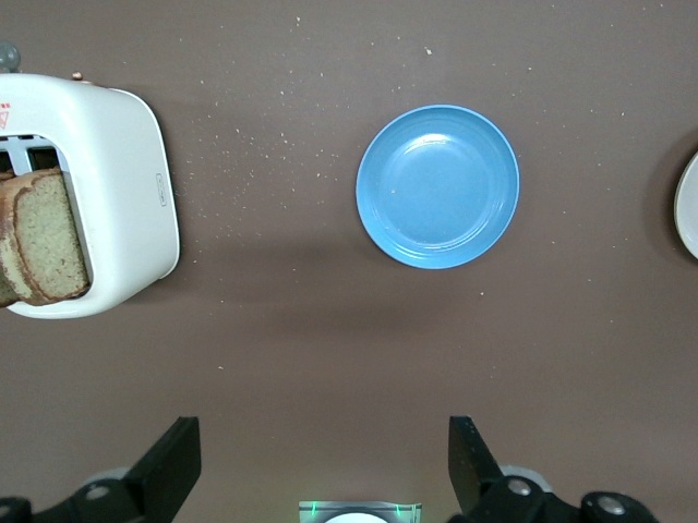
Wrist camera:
[request] Viewed in portrait after an anticlockwise quarter-turn, does the toaster lie toward the bottom or top?
[A] top
[B] bottom
[reply] [B] bottom
[request] Relative to the toaster, which way, left or right in the camera view, is the gripper's sideways misalignment?
[A] left
[B] right
[reply] [B] right
